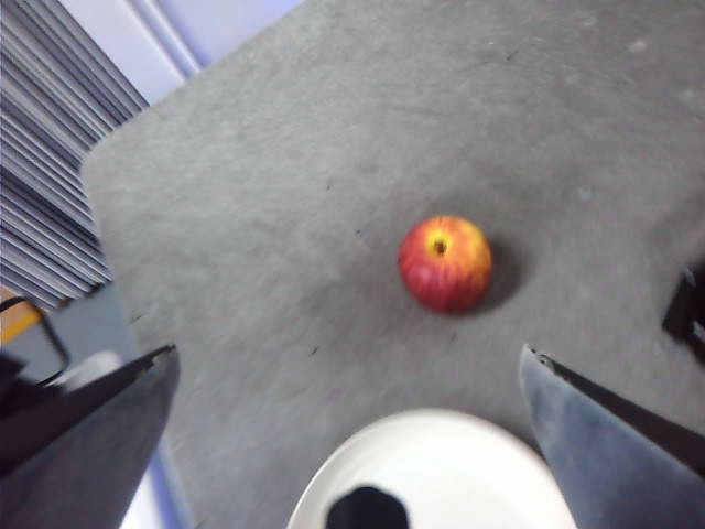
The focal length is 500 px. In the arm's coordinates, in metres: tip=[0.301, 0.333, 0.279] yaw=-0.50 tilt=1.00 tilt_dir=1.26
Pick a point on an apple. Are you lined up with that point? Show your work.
Apple: at (443, 263)
Where the gripper would land, going straight down: (463, 509)
Offset right in the image ≈ 0.010 m, after correcting for the viewing angle (in raw pixels, the point is left of the landing spot)
Offset up in the image ≈ 0.151 m
Image right, in the arm's axes = (cos(yaw), sin(yaw)) = (cos(-0.50), sin(-0.50)) = (0.878, -0.479)
Image up, in the arm's axes = (-sin(yaw), cos(yaw)) = (0.479, 0.878)
Move = offset right * image right + offset up * image up = 0.010 * (0.878, -0.479) + 0.151 * (0.479, 0.878) = (0.081, 0.128) m
New position = tip + move = (0.301, 0.333) + (0.081, 0.128) = (0.382, 0.461) m
Distance to move = sqrt(0.081^2 + 0.128^2) = 0.151 m
Lined up (within 0.02 m)? 0.151 >= 0.02, so no
